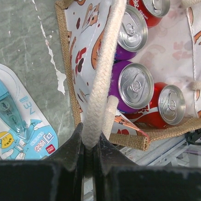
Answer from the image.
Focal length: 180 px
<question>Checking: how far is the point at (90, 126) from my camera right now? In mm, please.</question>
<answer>Around 104 mm.</answer>
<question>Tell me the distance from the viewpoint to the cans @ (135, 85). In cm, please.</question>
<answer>Maybe 21.2 cm.</answer>
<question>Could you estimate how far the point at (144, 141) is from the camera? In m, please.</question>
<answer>About 0.171 m from the camera.</answer>
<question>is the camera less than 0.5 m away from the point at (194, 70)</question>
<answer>Yes</answer>
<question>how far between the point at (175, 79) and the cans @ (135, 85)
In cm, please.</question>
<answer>Somewhere around 9.6 cm.</answer>
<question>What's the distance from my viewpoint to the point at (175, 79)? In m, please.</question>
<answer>The point at (175, 79) sits about 0.274 m away.</answer>
